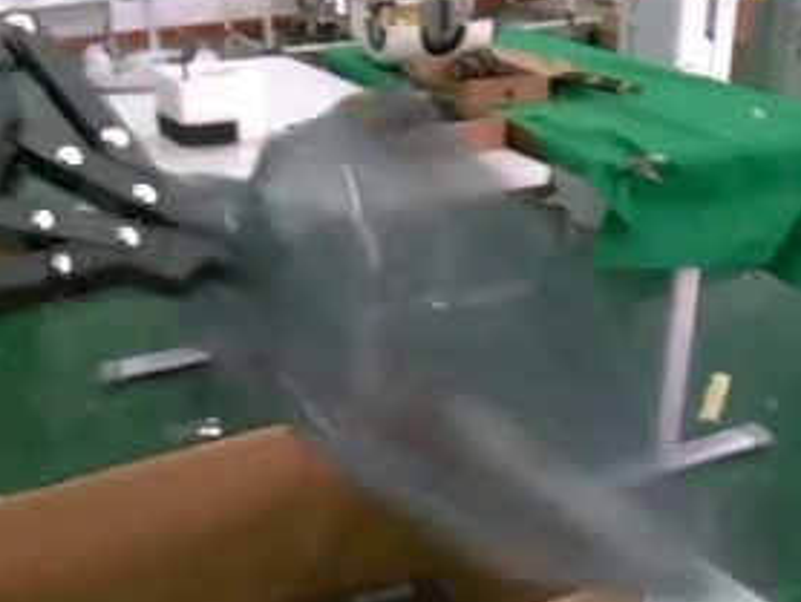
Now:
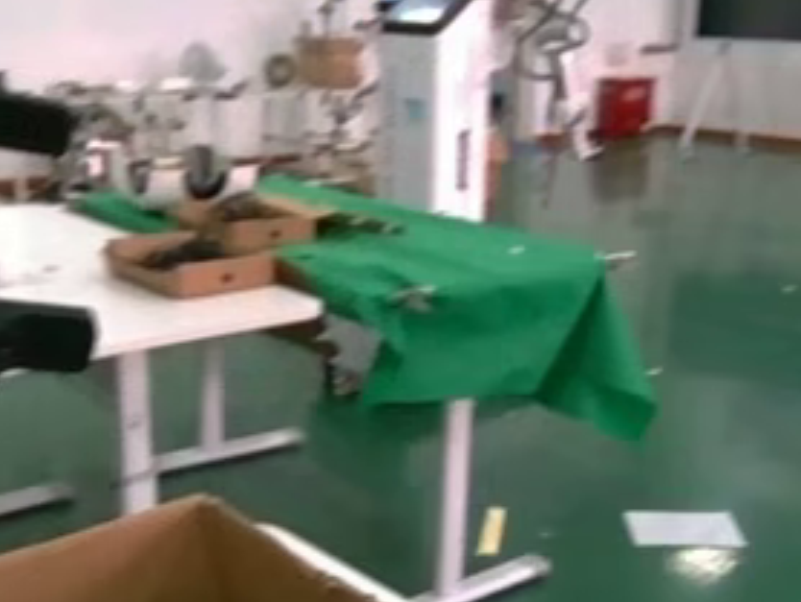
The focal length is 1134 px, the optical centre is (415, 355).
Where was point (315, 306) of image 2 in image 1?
[544, 172]
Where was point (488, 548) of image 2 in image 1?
[709, 415]
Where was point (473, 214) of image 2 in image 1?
[719, 67]
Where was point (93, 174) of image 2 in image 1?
[338, 13]
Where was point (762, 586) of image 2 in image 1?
out of view
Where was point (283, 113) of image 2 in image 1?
out of view
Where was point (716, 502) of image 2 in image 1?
out of view
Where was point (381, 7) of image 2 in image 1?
out of view
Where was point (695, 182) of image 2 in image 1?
out of view
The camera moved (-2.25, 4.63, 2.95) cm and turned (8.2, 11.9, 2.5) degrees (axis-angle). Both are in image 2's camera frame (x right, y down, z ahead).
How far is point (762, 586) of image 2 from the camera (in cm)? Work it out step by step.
Same point in image 1: out of view, so can't triangulate
Depth ≈ 242.2 cm
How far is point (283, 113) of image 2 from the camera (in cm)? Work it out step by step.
Same point in image 1: out of view, so can't triangulate
Depth ≈ 682.1 cm
